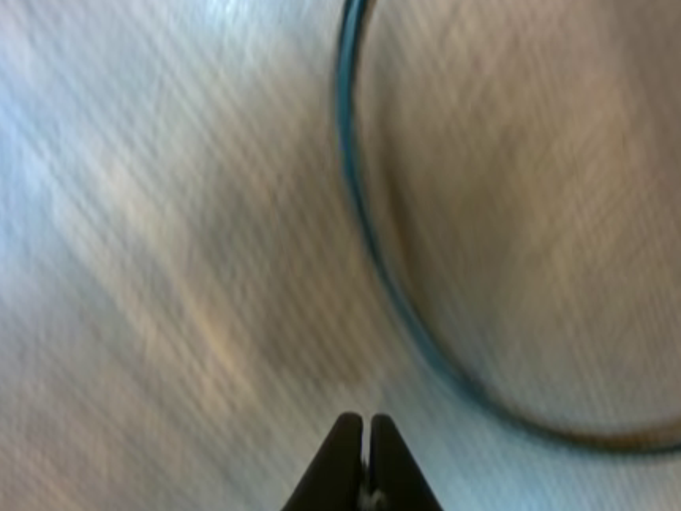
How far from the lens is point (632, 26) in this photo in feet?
0.30

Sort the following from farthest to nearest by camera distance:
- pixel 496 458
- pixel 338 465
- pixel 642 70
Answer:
pixel 496 458 > pixel 642 70 > pixel 338 465

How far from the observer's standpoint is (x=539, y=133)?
0.10m

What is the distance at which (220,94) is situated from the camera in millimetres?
91

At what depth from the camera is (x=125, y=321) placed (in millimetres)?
102

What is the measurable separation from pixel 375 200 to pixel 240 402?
0.05 metres

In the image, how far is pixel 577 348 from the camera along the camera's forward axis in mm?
110

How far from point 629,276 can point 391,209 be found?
0.05m

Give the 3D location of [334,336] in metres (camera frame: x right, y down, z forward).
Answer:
(-0.001, 0.016, 0.105)

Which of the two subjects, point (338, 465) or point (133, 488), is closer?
point (338, 465)

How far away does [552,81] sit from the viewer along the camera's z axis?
93 mm

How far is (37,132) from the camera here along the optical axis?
9.1cm

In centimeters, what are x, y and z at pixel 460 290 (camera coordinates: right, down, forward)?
(2.5, 0.7, 10.4)

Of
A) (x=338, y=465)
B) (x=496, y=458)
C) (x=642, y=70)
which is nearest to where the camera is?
(x=338, y=465)

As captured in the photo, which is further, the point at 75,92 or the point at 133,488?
the point at 133,488

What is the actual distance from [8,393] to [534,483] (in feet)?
0.38

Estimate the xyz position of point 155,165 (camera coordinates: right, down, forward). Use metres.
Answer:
(-0.033, -0.016, 0.094)

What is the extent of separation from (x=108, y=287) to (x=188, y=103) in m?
0.04

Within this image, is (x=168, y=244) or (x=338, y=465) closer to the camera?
(x=338, y=465)

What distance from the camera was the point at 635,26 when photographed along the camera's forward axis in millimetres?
91

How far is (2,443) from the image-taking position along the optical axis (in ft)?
0.35

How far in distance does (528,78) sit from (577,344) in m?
0.06

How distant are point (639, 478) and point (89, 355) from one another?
0.13m
